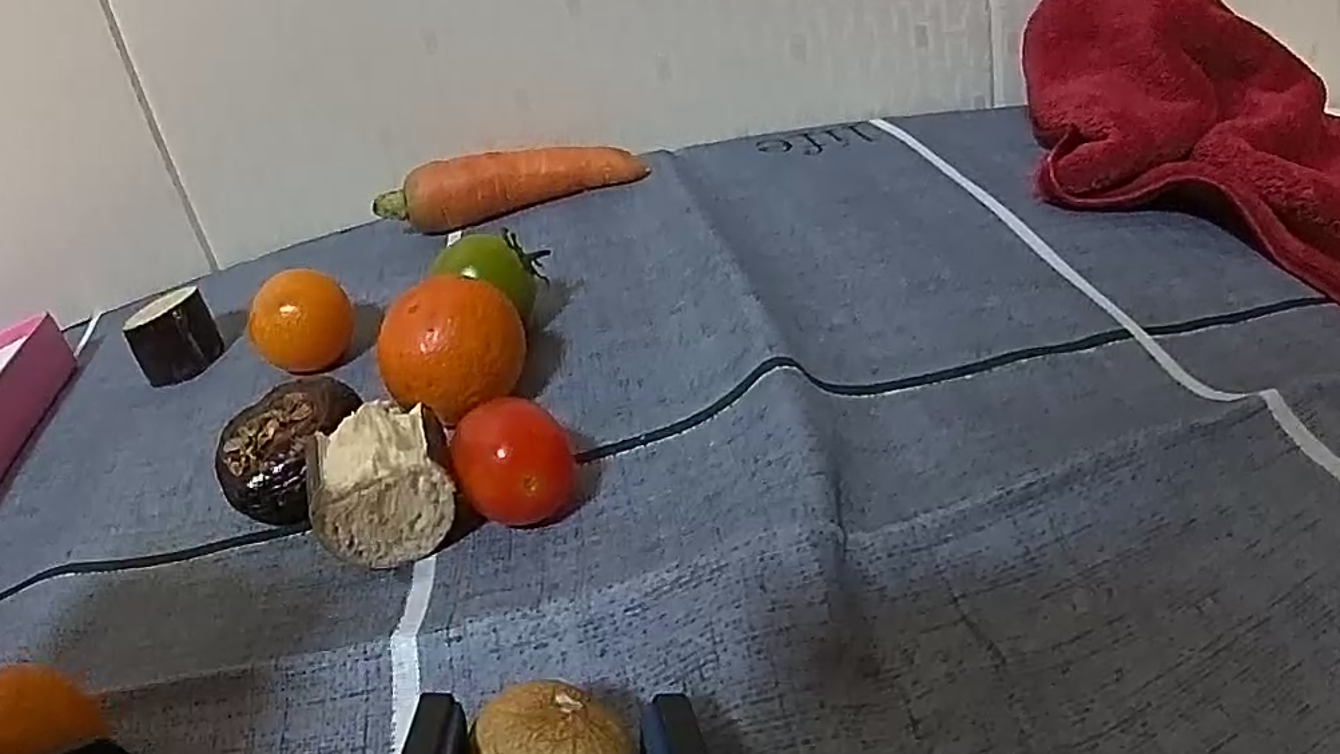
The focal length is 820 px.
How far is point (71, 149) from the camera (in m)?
0.32
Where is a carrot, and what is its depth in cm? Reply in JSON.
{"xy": [469, 189], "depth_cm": 31.3}
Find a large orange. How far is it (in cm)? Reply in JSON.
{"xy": [453, 333], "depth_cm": 19.6}
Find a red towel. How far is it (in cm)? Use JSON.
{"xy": [1158, 91], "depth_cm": 22.4}
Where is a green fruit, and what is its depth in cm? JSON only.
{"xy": [490, 261], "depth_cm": 22.5}
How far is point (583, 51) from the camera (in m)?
0.31
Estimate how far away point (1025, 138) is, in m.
0.29
